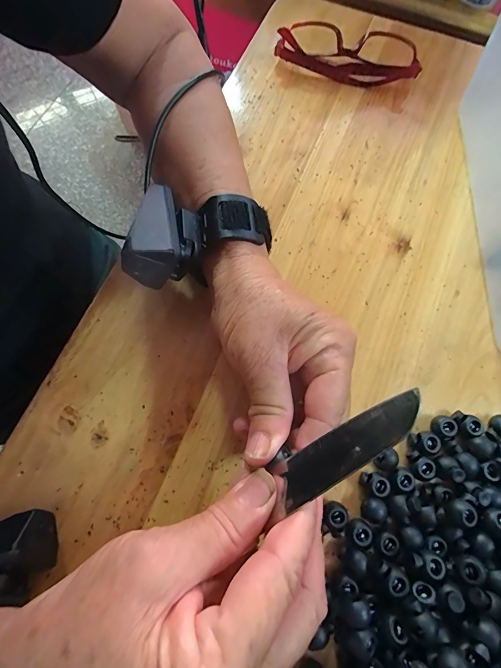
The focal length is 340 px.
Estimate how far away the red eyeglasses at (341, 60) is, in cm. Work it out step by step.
Opposite edges: (275, 45), (422, 68)
True size ≈ 13.8 cm
Size in pixels = √((422 − 275)² + (68 − 45)²) = 149 px
Distance from the camera = focal length × true size ÷ size in pixels = 340 × 13.8 ÷ 149 = 31.5 cm
